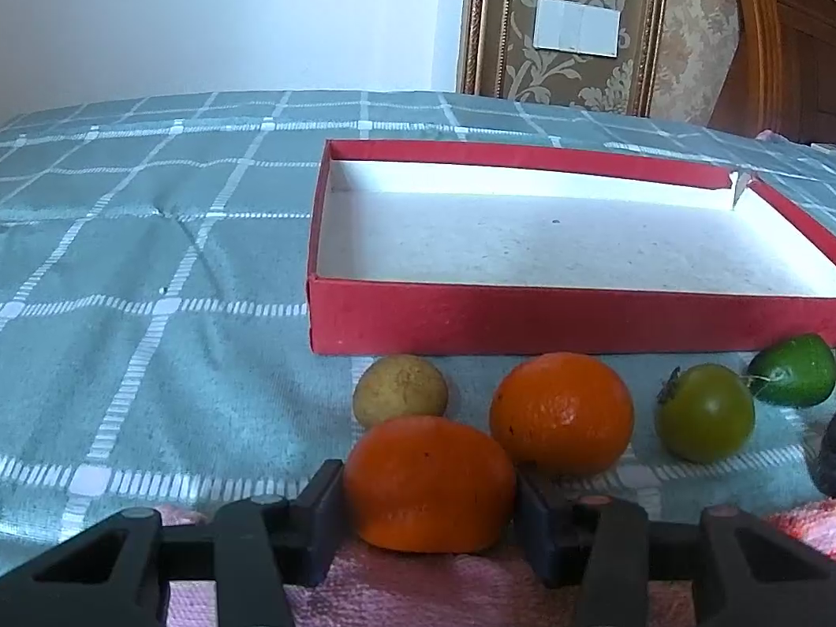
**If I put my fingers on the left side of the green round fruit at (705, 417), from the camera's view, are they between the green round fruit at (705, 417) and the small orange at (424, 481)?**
Yes

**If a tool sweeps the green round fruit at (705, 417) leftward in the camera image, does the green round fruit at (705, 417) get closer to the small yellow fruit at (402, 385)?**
Yes

